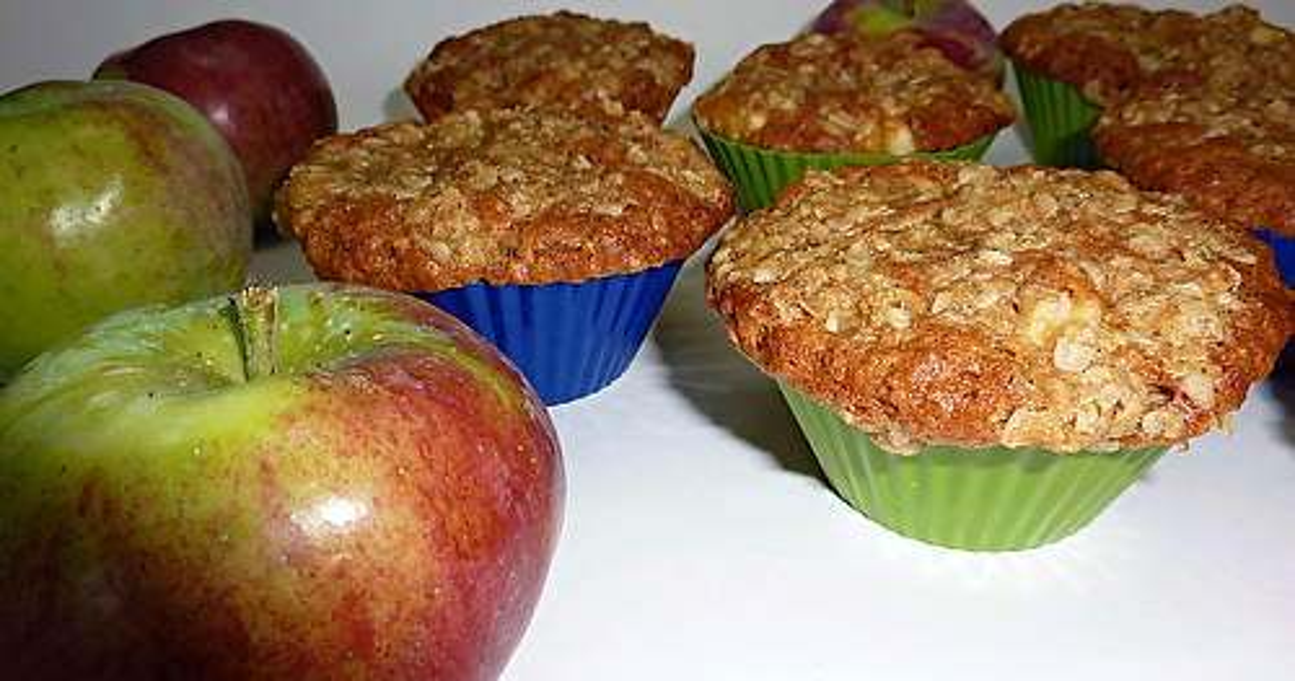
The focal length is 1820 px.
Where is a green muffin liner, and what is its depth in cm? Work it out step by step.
Position in the image: (969, 485)
Edges: (819, 464), (1109, 501)
Apparent span = √((1109 - 819)² + (501 - 464)²) = 292 px
Actual span ≈ 5.0 cm
Distance from the camera = focal length × actual span / apparent span = 1820 × 5.0 / 292 = 31.2 cm
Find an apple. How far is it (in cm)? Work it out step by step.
Position in the image: (242, 94)
Edges: (156, 37), (314, 141)
Apparent span = √((314 - 156)² + (141 - 37)²) = 189 px
Actual span ≈ 4.5 cm
Distance from the camera = focal length × actual span / apparent span = 1820 × 4.5 / 189 = 43.3 cm
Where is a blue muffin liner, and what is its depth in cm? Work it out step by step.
Position in the image: (565, 327)
Edges: (413, 293), (651, 324)
Apparent span = √((651 - 413)² + (324 - 293)²) = 240 px
Actual span ≈ 4.7 cm
Distance from the camera = focal length × actual span / apparent span = 1820 × 4.7 / 240 = 35.6 cm
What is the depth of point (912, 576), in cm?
31.6
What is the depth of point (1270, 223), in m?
0.344
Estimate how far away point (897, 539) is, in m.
0.326
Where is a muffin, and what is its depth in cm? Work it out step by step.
Position in the image: (514, 229)
Edges: (275, 198), (695, 249)
Apparent span = √((695 - 275)² + (249 - 198)²) = 423 px
Actual span ≈ 8.1 cm
Distance from the camera = focal length × actual span / apparent span = 1820 × 8.1 / 423 = 34.9 cm
